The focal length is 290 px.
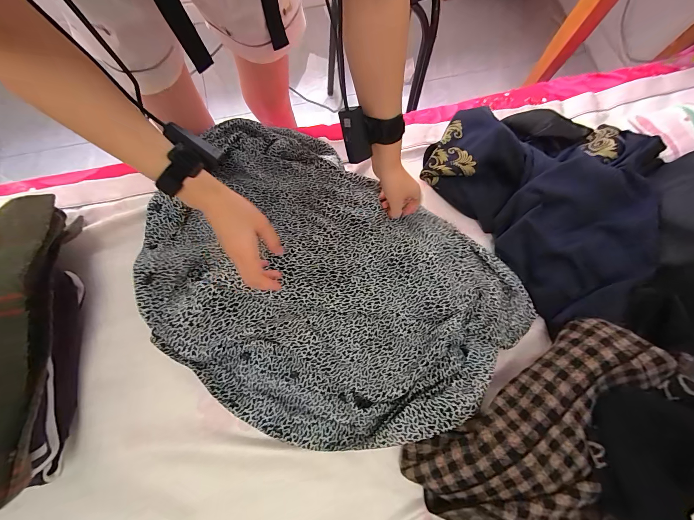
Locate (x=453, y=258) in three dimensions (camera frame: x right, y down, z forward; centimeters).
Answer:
(19.1, -0.3, 52.4)

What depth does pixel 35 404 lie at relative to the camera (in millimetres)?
373

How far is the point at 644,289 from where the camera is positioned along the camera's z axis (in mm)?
464

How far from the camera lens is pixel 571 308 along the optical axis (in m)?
0.492

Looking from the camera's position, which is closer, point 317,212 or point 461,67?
point 317,212

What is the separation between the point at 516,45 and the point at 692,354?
166.5 cm

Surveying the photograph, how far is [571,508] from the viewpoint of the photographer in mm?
371

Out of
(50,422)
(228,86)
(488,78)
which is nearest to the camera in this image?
(50,422)

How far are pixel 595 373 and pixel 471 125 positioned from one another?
432mm

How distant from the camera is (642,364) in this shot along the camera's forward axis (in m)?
0.395

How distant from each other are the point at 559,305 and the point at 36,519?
0.856m

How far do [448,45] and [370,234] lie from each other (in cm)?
155.5

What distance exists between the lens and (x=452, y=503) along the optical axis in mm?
417

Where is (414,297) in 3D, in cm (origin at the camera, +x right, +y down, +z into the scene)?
(11.7, 6.5, 50.9)

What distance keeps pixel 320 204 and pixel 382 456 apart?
43.4 centimetres

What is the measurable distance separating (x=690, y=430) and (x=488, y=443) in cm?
26.3

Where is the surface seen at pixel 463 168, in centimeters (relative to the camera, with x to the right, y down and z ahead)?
(21.0, -16.6, 52.6)

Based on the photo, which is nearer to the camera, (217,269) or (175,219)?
(217,269)

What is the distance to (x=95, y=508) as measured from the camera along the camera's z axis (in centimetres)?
41.8

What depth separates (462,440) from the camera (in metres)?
0.414

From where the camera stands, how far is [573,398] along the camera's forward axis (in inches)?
15.53

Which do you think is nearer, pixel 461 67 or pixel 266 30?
pixel 266 30

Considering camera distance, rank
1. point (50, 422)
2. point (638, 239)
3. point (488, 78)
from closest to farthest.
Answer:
1. point (50, 422)
2. point (638, 239)
3. point (488, 78)
